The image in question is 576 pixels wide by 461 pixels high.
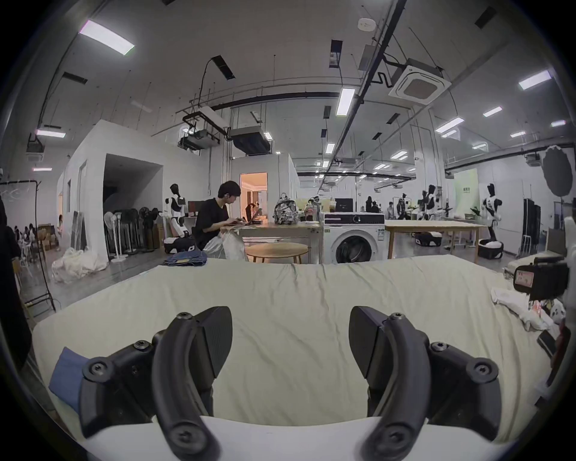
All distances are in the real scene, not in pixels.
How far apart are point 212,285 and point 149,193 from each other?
5.189 m

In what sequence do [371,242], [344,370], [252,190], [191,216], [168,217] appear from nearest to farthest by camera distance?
[344,370], [371,242], [168,217], [191,216], [252,190]

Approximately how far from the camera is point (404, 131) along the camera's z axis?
5.574m

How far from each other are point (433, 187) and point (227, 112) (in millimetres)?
7046

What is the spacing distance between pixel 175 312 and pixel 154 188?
517.6cm

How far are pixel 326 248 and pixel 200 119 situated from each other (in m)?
5.698

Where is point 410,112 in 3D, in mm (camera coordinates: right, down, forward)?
(5098, -4935, 4762)

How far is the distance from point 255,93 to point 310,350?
6243mm

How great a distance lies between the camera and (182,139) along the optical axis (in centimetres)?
462.5

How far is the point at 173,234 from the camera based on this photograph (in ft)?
12.313

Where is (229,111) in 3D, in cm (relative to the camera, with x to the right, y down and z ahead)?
(-217.2, -445.8, 512.8)

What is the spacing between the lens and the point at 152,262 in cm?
264.0

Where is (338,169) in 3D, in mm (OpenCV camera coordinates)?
(2536, -3103, 7972)

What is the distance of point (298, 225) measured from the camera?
163.7 cm

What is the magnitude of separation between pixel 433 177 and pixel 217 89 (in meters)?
8.159

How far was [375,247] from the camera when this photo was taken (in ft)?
4.784

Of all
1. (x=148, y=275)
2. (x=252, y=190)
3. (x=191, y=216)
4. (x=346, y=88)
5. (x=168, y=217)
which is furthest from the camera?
(x=252, y=190)

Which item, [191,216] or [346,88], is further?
[191,216]

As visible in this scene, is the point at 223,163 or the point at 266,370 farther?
the point at 223,163

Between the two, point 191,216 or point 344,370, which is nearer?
point 344,370

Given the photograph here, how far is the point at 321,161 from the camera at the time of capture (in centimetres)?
810.5

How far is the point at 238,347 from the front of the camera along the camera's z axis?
0.332 meters

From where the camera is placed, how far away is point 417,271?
70.0 cm
